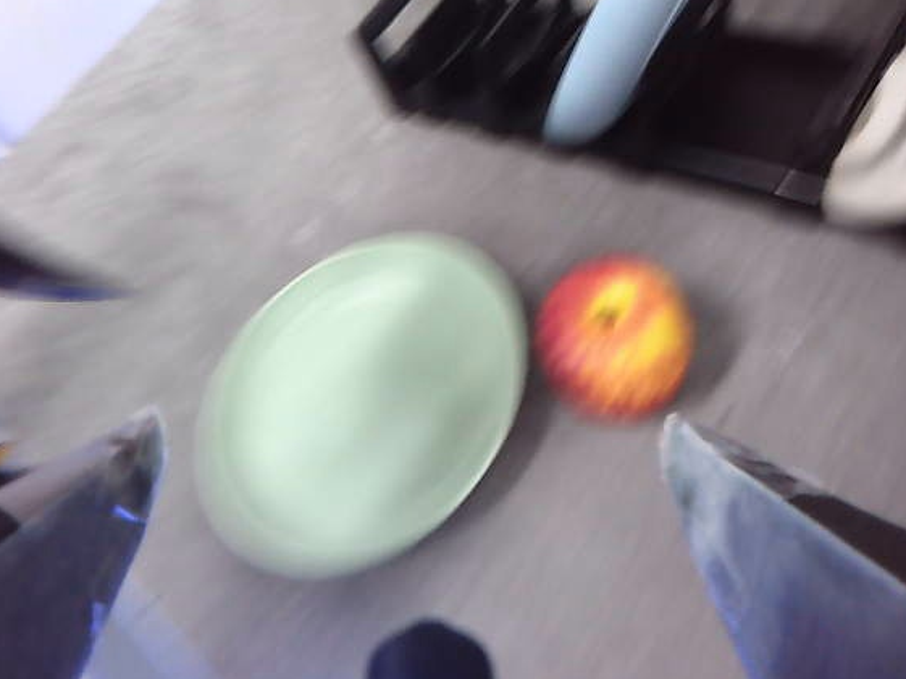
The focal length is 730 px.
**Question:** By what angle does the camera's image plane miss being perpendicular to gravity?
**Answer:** 35 degrees

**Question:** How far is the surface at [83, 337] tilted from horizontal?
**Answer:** 0 degrees

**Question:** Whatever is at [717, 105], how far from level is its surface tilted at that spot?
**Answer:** 3 degrees

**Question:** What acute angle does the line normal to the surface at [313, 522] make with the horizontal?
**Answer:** 90 degrees

